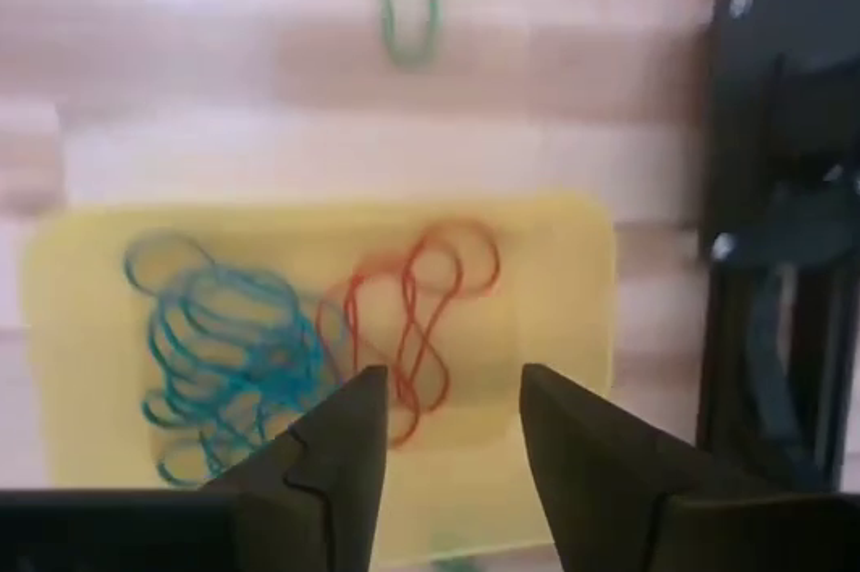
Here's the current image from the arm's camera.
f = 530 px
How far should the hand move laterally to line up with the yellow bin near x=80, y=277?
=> Roughly 14.3 centimeters to the left for the yellow bin near x=80, y=277.
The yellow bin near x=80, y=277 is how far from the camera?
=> 21.1 centimeters from the camera.
